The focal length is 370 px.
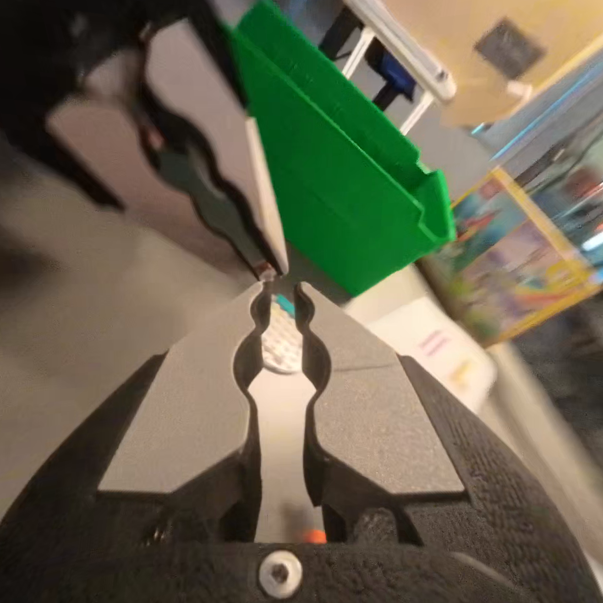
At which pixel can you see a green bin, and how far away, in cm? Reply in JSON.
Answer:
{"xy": [344, 188], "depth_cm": 29.7}

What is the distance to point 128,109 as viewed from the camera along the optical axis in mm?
139

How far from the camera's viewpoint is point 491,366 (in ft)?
1.613

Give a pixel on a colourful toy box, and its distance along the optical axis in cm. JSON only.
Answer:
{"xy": [511, 259], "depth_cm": 47.8}

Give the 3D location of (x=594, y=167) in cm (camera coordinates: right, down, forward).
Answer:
(363.3, -164.7, 487.8)

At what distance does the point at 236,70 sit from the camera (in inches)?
5.76

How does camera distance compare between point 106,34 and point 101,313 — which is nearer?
point 106,34

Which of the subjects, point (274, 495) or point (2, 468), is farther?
point (274, 495)

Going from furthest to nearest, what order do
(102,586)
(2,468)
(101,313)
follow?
1. (101,313)
2. (2,468)
3. (102,586)

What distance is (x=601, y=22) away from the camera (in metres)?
0.402

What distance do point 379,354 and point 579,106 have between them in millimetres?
5690

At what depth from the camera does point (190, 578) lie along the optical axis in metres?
0.047

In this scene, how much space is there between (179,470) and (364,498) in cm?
3.4

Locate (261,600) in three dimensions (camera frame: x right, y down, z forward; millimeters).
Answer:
(-5, 39, 46)

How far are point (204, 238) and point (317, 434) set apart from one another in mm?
105

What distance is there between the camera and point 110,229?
21.7cm

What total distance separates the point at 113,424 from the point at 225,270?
9.7cm

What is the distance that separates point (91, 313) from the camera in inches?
6.96

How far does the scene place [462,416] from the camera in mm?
79
